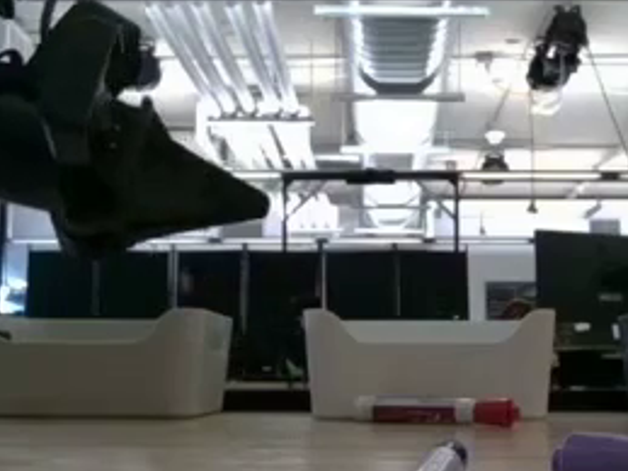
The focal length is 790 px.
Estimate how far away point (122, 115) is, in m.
0.377
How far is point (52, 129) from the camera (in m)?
0.310
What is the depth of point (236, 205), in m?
0.406
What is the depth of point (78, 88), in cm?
31.4
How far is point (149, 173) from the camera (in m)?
0.394
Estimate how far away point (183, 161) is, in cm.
39.9
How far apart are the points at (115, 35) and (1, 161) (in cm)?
9.4
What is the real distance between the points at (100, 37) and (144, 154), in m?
0.077
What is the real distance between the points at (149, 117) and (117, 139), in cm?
1.9
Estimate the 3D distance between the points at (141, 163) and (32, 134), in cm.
5.0
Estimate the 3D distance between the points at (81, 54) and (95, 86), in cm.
1.5
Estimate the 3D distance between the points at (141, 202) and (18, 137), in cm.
6.3
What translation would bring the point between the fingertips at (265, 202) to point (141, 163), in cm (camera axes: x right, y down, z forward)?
-5.7, -1.6, -3.0
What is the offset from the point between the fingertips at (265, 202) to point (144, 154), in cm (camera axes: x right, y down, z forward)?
-5.6, -2.1, -2.9
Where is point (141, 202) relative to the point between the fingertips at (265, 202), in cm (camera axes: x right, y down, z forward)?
-5.3, 0.4, -4.0
